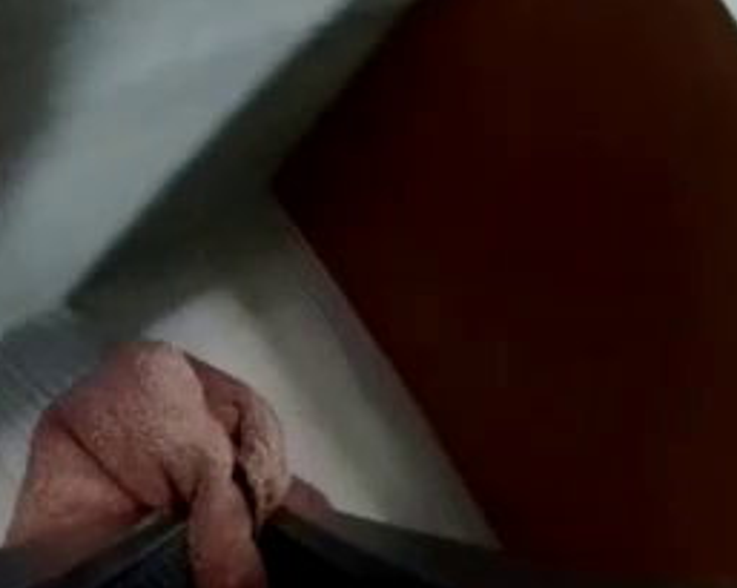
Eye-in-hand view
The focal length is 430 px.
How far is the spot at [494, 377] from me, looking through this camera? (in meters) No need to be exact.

Approximately 0.14 m.

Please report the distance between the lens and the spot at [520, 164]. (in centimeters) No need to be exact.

The camera is 10 cm from the spot at [520, 164].

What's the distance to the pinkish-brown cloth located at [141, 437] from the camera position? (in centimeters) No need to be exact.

Depth: 9 cm.

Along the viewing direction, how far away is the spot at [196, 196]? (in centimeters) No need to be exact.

The depth is 10 cm.

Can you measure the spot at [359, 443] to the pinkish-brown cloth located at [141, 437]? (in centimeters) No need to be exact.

They're about 8 cm apart.

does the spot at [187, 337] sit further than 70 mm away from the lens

yes

